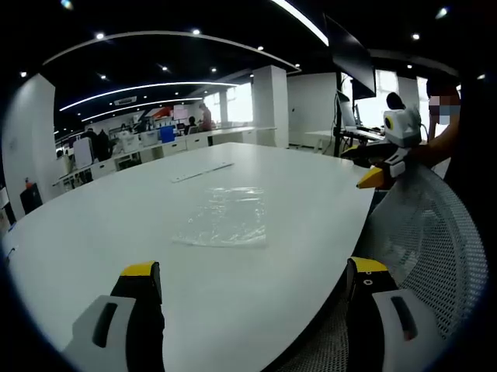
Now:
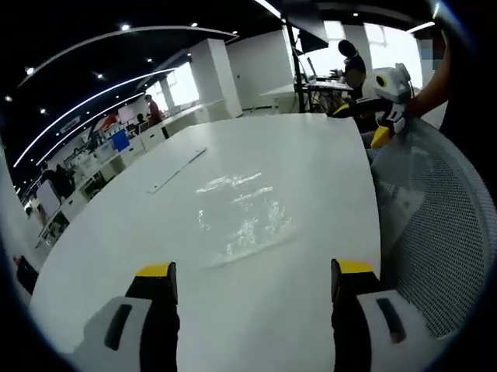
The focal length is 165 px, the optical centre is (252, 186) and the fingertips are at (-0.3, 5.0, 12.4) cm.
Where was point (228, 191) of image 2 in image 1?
[233, 198]
